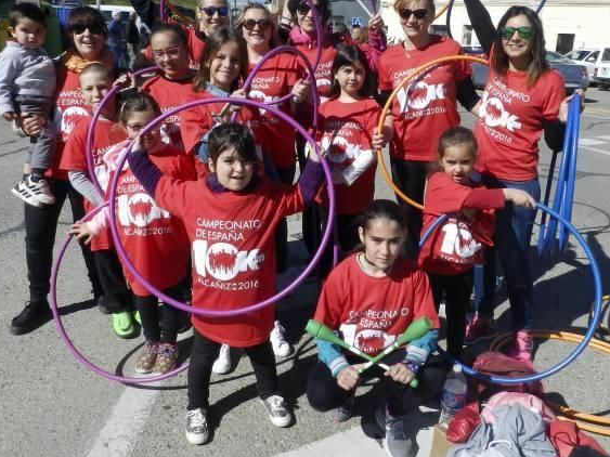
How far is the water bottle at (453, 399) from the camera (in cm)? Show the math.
Opposite edges: (456, 363), (445, 428)
Physical size ≈ 34.7 cm
Apparent size = sqrt((456 - 445)^2 + (428 - 363)^2) = 66 px
Focal length ≈ 580 px
Distance from the camera = focal length * physical size / apparent size = 580 * 34.7 / 66 = 304.9 cm
